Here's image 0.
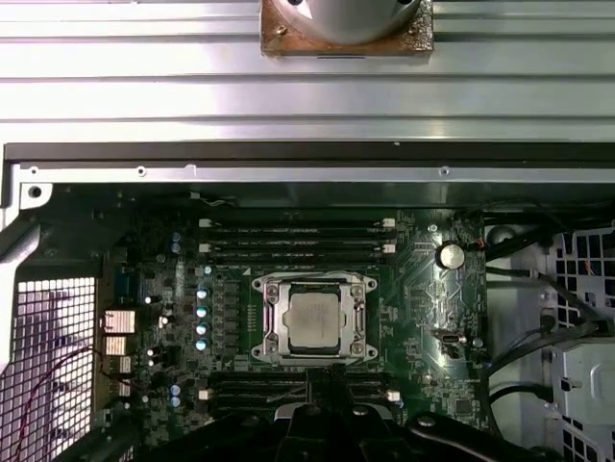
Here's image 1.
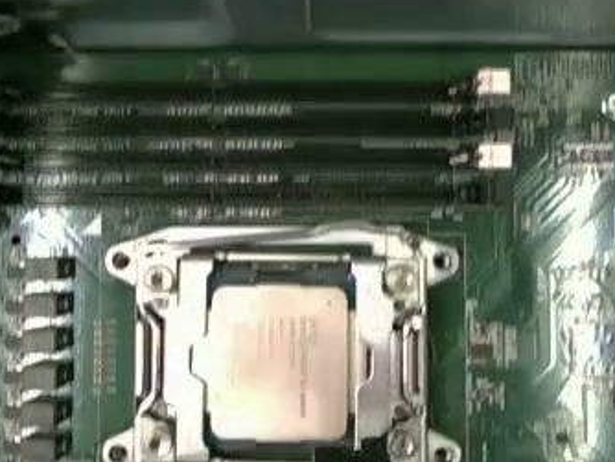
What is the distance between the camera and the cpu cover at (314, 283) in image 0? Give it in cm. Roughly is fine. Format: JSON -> {"answer_cm": 31}
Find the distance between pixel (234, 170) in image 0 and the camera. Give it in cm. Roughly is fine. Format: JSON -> {"answer_cm": 17}
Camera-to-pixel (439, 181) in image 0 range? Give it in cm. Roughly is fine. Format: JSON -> {"answer_cm": 17}
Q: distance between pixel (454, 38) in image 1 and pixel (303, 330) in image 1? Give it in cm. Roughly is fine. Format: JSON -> {"answer_cm": 9}
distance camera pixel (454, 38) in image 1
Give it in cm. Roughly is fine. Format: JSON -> {"answer_cm": 21}
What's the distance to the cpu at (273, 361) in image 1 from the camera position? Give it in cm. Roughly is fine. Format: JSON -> {"answer_cm": 21}
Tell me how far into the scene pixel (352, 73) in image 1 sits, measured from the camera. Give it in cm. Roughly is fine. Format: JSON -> {"answer_cm": 21}
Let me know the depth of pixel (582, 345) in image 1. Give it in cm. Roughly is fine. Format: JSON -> {"answer_cm": 21}
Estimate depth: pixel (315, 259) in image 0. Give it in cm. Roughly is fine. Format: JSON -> {"answer_cm": 32}
